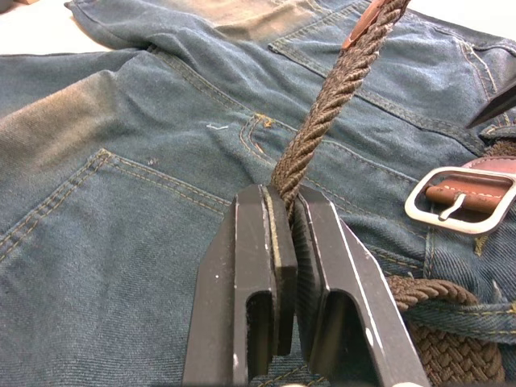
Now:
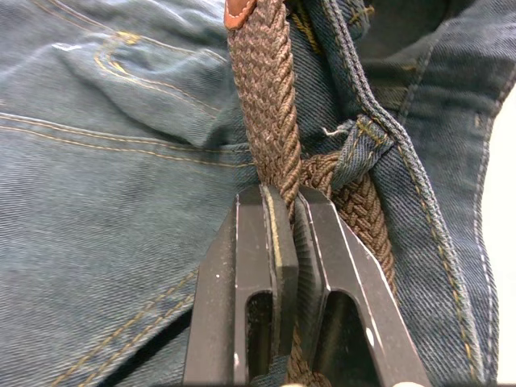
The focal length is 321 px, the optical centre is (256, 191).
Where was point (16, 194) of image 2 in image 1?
[158, 242]
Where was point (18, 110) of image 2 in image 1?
[168, 171]
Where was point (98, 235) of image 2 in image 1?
hidden
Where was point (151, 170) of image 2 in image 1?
hidden
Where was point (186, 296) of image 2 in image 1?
hidden
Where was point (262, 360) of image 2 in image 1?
on the gripper
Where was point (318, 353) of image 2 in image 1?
on the gripper
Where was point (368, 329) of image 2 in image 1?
on the gripper
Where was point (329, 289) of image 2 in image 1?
on the gripper
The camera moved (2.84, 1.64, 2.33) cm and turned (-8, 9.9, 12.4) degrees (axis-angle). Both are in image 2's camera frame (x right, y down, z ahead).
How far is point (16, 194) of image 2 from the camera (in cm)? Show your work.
Same point in image 1: (158, 242)
Lens distortion: small
With the camera's turn undone = (158, 242) rotated by (8, -9.9, -12.4) degrees = (106, 226)
Disparity in x = 106 − 16 = 90 px
Pixels from centre = 106 − 256 = -150 px
Depth = (focal length × move right − pixels from centre × move ahead) ÷ disparity = (321 × 2.84 − (-150) × 2.33) ÷ 90 = (911.64 − (-349.5)) ÷ 90 = 1261.14 ÷ 90 = 14.0 cm
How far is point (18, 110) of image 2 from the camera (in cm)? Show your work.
Same point in image 1: (168, 171)
Lens distortion: small
With the camera's turn undone = (168, 171) rotated by (8, -9.9, -12.4) degrees = (96, 150)
Disparity in x = 96 − 18 = 78 px
Pixels from centre = 96 − 256 = -160 px
Depth = (focal length × move right − pixels from centre × move ahead) ÷ disparity = (321 × 2.84 − (-160) × 2.33) ÷ 78 = (911.64 − (-372.8)) ÷ 78 = 1284.44 ÷ 78 = 16.5 cm
